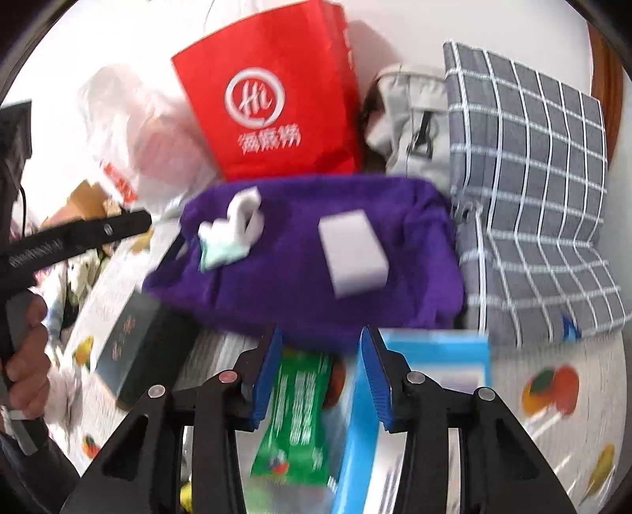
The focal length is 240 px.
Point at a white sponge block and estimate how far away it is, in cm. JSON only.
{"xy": [354, 252], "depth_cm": 22.3}
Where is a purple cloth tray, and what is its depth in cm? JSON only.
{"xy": [281, 284], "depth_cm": 25.0}
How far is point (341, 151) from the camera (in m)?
0.30
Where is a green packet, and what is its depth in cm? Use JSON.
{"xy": [292, 450], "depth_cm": 13.8}
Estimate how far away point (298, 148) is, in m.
0.30
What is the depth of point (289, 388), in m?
0.18
